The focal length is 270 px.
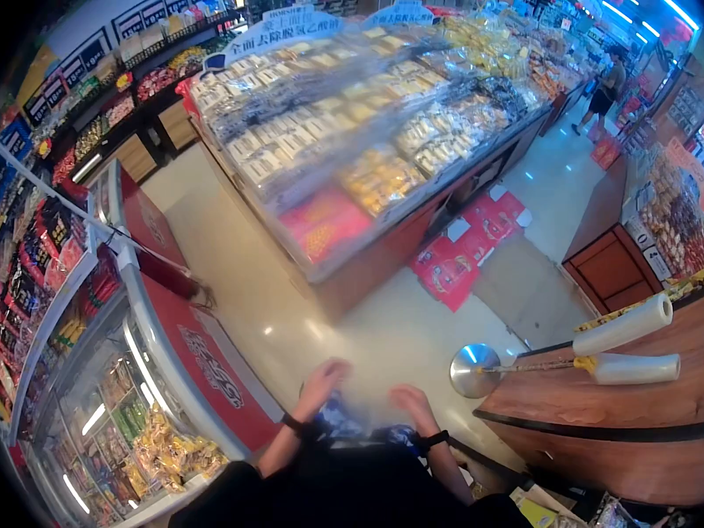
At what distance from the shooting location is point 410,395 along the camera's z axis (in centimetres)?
52.3

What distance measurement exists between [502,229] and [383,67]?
1407 mm

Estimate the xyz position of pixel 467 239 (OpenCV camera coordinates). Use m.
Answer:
(0.795, -0.175, 1.749)

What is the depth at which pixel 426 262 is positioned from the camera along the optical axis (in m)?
1.692

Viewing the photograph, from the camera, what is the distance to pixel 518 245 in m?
1.672

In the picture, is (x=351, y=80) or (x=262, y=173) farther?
(x=351, y=80)

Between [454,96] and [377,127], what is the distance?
516 mm

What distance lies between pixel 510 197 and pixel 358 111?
168.1 cm

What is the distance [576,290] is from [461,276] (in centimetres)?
100.4

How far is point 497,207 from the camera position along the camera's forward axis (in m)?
1.872

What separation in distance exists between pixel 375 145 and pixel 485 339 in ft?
4.631

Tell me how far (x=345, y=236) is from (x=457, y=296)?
1.083 metres

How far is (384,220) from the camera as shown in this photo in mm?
946

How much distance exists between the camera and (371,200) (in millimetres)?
871

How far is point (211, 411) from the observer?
644 millimetres

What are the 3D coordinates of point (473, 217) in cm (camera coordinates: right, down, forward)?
(89.7, -35.0, 184.3)

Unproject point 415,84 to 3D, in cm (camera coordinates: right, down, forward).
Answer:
(25.1, -75.0, 92.5)

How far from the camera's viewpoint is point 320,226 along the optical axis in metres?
0.884

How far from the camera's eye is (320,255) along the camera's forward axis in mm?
858
